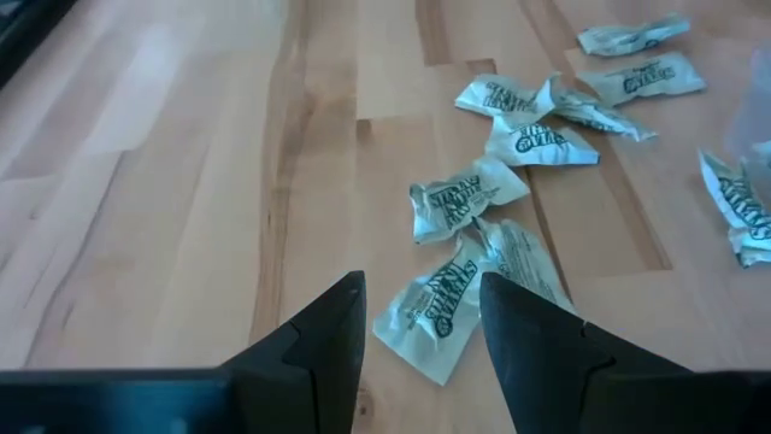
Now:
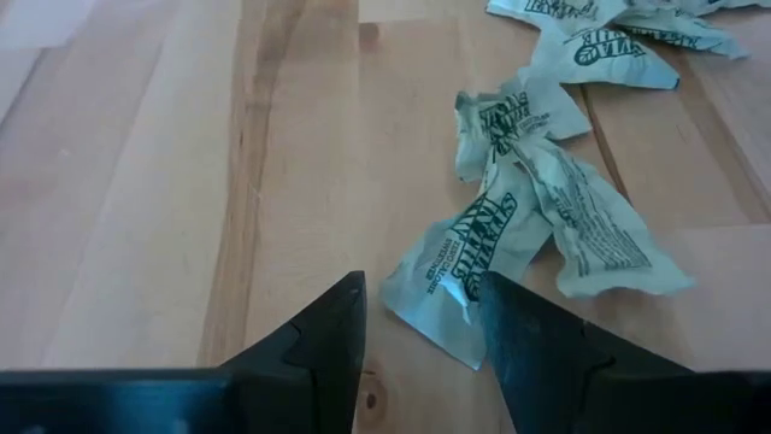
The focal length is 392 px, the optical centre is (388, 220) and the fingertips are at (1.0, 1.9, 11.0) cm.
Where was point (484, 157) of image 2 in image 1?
[439, 228]
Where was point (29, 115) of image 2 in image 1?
[115, 205]
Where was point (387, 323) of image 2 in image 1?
[376, 349]
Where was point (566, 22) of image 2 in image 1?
[513, 115]
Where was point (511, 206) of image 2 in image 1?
[472, 270]
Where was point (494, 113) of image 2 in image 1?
[447, 194]
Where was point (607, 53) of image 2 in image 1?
[538, 143]
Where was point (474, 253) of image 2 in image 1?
[442, 302]
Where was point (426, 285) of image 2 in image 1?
[407, 323]
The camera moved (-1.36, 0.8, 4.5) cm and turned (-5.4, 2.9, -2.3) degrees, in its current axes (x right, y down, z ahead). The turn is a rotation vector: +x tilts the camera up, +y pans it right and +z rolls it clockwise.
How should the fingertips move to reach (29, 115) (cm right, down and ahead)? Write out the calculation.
In image 1: (115, 205)
Lens distortion: small
With the camera's turn undone = (115, 205) rotated by (5.4, -2.9, 2.3) degrees = (83, 155)
Disparity in x = 83 − 29 = 54 px
Pixels from centre = 83 − 388 = -305 px
Depth = (focal length × move right − pixels from centre × move ahead) / disparity = (392 × (-1.36) − (-305) × 4.5) / 54 = (-533.12 − (-1372.5)) / 54 = 839.38 / 54 = 15.5 cm
Right of the camera ≈ -14.4 cm
Down from the camera ≈ -4.2 cm
Offset = (right, down, depth) − fingertips = (-14.4, -4.2, 15.5) − (1.0, 1.9, 11.0) = (-15.4, -6.1, 4.5) cm
If I closed now, would that point be between the fingertips? no
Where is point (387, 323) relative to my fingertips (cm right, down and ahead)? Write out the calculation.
In image 1: (376, 349)
Lens distortion: small
With the camera's turn undone = (376, 349) rotated by (5.4, -2.9, 2.3) degrees = (352, 309)
Disparity in x = 352 − 387 = -35 px
Pixels from centre = 352 − 388 = -36 px
Depth = (focal length × move right − pixels from centre × move ahead) / disparity = (392 × (-1.36) − (-36) × 4.5) / (-35) = (-533.12 − (-162)) / (-35) = -371.12 / (-35) = 10.6 cm
Right of the camera = (x − centre x) × depth / focal length = (387 − 388) × 10.6 / 392 = 0.0 cm
Down from the camera = (y − centre y) × depth / focal length = (323 − 220) × 10.6 / 392 = 2.8 cm
Offset = (right, down, depth) − fingertips = (0.0, 2.8, 10.6) − (1.0, 1.9, 11.0) = (-1.0, 0.9, -0.4) cm
If I closed now, would that point be between the fingertips? yes
